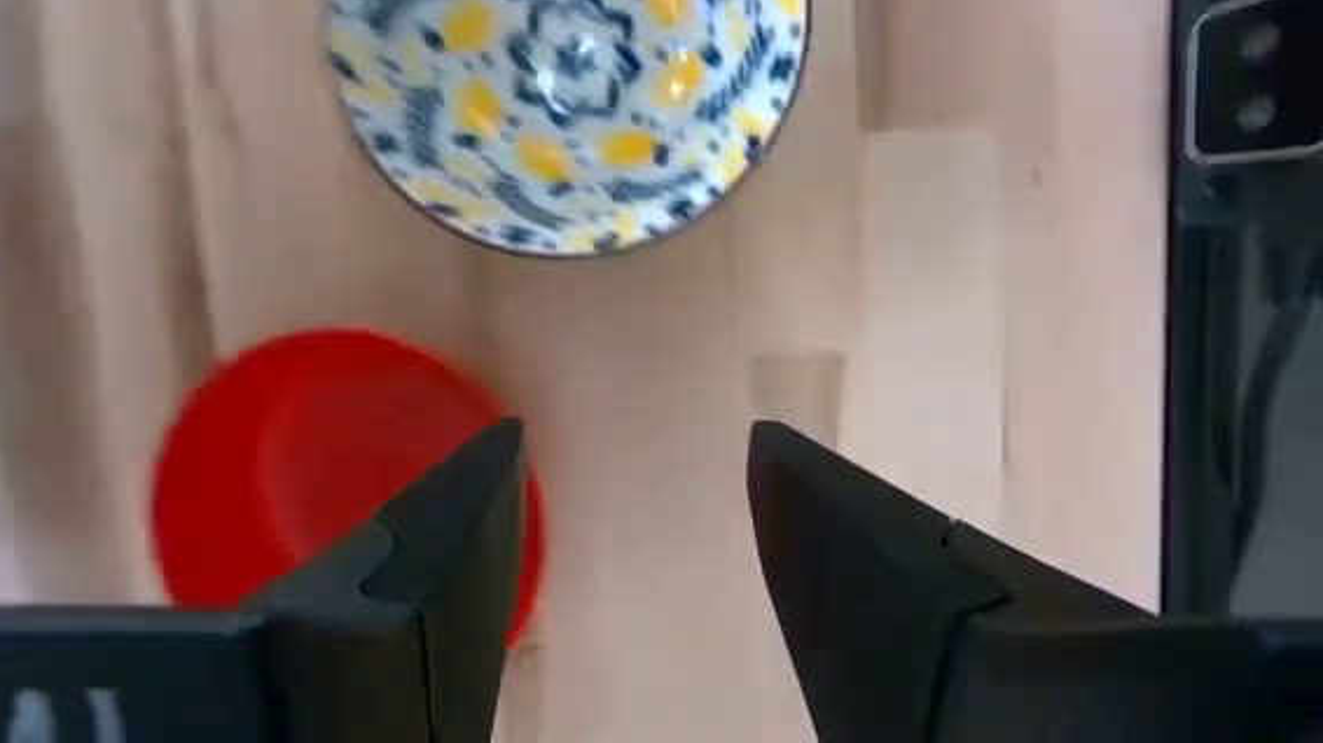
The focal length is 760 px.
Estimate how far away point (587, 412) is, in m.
0.27
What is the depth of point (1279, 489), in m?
0.25
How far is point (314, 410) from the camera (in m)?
0.27
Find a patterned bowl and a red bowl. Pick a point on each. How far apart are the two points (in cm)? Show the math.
Patterned bowl: pixel (564, 64), depth ≈ 23.8 cm
Red bowl: pixel (295, 484), depth ≈ 27.5 cm
Difference in the image plane ≈ 17.1 cm
Depth difference = 27.5 - 23.8 = 3.7 cm
Straight-line distance = √(difference in the image plane² + depth difference²) = √(17.1² + 3.7²) = 17.5 cm
